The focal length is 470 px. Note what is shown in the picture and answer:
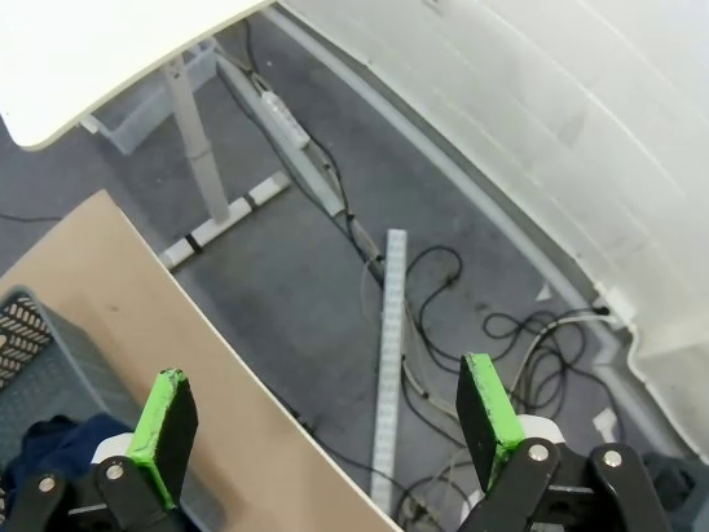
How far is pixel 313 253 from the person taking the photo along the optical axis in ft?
4.86

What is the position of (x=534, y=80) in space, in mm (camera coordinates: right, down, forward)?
(481, -490, 1120)

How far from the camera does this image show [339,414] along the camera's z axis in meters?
1.33

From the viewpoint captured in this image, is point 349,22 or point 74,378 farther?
point 349,22

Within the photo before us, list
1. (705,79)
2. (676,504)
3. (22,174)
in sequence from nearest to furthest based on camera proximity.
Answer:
(705,79)
(676,504)
(22,174)

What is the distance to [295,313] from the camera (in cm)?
141.8

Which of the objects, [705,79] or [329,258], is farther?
[329,258]

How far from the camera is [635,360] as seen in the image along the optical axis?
4.398 feet

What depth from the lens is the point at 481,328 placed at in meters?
1.45

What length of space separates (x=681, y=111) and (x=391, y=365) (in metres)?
1.04

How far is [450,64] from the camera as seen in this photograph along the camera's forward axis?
4.345 feet

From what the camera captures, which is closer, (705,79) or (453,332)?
(705,79)

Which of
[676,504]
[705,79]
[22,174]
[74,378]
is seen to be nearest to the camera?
[74,378]

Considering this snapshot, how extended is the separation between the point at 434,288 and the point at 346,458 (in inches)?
23.31

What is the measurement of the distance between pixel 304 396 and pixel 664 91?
124.4 centimetres

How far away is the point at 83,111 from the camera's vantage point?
0.57 m

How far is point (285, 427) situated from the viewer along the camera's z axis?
46.6 centimetres

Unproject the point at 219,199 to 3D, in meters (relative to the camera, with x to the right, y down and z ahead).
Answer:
(-0.386, -0.190, 1.301)

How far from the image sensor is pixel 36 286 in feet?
1.57

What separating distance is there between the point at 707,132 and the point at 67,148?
199.4 centimetres

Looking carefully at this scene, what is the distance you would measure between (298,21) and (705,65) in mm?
1515

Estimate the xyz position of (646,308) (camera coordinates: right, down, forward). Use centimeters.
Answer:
(94.6, 13.5, 131.8)

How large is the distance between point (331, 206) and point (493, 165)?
560 millimetres
